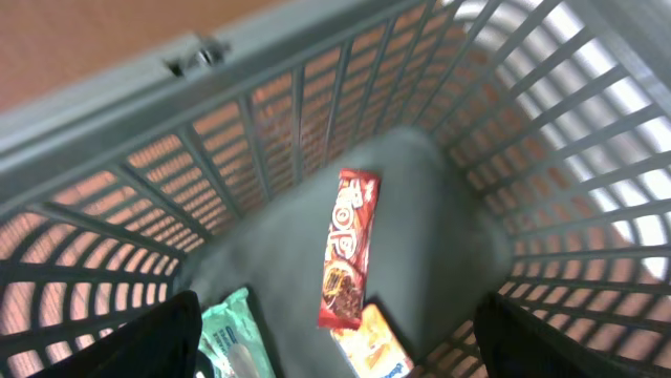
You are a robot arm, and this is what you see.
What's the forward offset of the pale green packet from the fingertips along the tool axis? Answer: 14.7cm.
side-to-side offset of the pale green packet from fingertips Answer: Left by 9.8cm.
